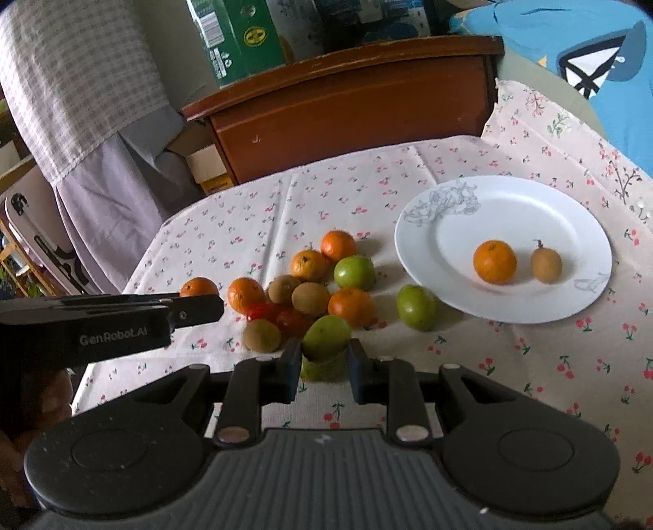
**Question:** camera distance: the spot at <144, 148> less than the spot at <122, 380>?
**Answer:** No

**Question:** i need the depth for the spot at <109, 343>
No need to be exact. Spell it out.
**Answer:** Ten centimetres

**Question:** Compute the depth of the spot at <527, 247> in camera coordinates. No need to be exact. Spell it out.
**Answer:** Twenty-two centimetres

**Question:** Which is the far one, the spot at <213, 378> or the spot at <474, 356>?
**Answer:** The spot at <474, 356>

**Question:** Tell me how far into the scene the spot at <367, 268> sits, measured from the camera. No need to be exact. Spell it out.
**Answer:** Twenty-four centimetres

